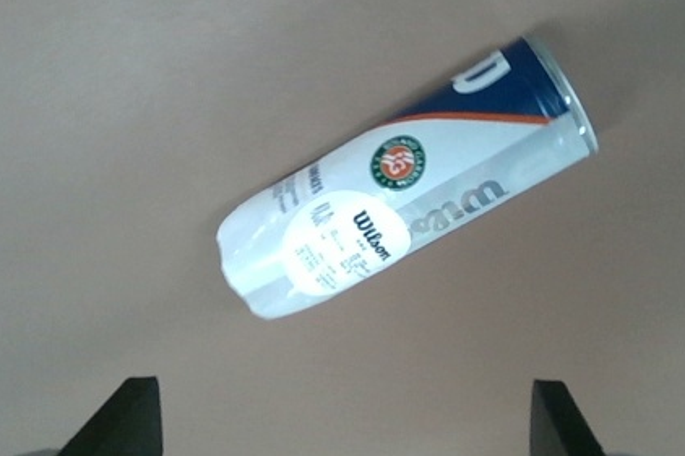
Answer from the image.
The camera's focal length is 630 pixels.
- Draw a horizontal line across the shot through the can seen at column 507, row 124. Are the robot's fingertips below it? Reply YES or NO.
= YES
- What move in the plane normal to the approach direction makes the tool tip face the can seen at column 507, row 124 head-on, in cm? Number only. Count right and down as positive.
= [+7.2, -7.6]
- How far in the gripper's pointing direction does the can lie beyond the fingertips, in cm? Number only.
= 16.2
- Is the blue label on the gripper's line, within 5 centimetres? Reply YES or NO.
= NO
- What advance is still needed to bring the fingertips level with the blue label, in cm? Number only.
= 16.7
